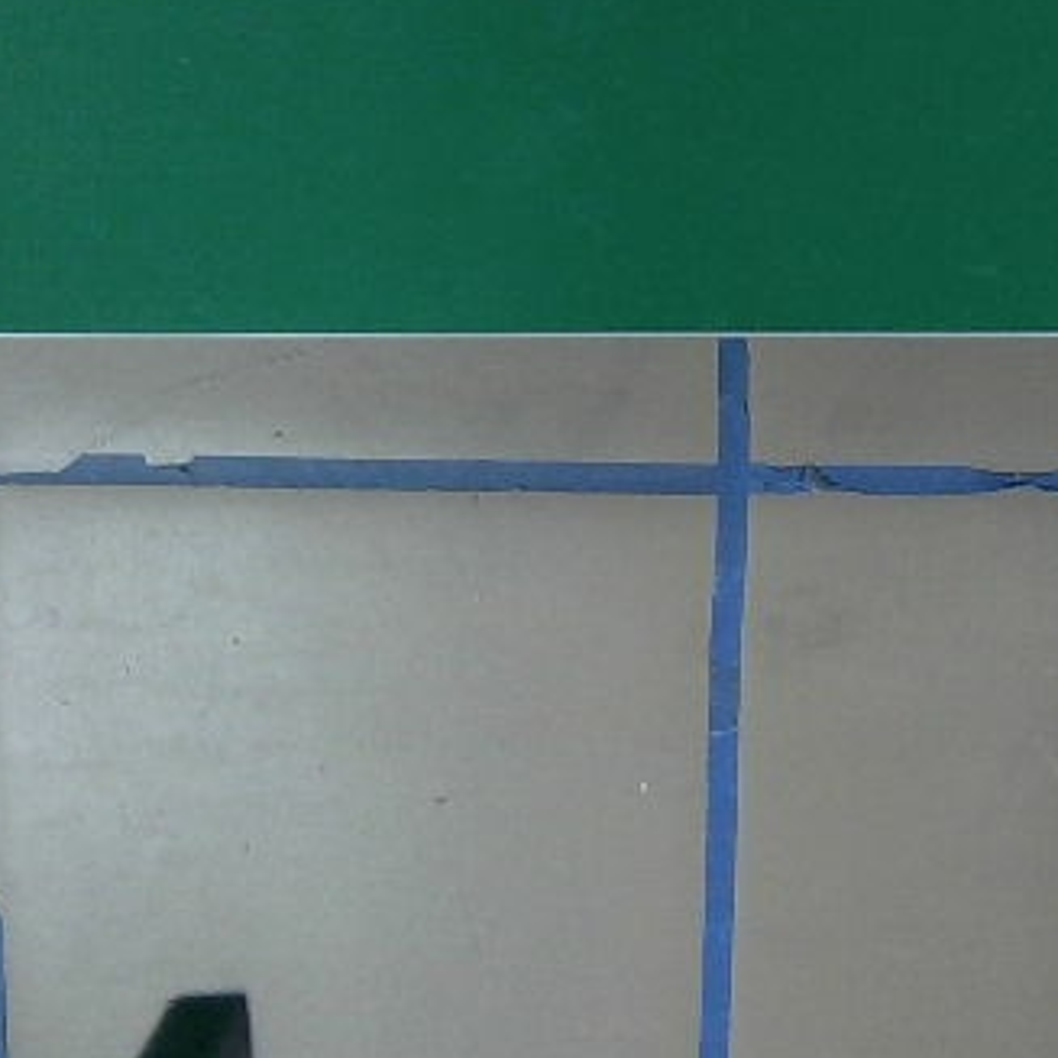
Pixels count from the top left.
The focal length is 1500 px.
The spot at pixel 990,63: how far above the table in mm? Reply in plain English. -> Measured up from the table, the spot at pixel 990,63 is at 70 mm.
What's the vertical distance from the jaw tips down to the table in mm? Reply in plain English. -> To bring its tips level with the table, the hand must descend 334 mm.
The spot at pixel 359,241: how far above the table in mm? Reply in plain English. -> The spot at pixel 359,241 is 72 mm above the table.
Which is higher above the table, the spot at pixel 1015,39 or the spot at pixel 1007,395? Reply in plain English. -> Of the spot at pixel 1015,39 and the spot at pixel 1007,395, the spot at pixel 1015,39 is higher.
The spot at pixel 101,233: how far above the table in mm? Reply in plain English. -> The spot at pixel 101,233 is 72 mm above the table.
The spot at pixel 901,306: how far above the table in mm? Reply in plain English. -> The spot at pixel 901,306 is 74 mm above the table.
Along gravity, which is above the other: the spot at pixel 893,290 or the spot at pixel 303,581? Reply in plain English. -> Of the spot at pixel 893,290 and the spot at pixel 303,581, the spot at pixel 893,290 is higher.
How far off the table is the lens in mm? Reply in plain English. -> The lens's height over the table is 485 mm.
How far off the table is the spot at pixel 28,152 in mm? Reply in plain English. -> Measured up from the table, the spot at pixel 28,152 is at 70 mm.
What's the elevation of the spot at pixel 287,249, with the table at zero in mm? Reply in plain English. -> Measured up from the table, the spot at pixel 287,249 is at 72 mm.
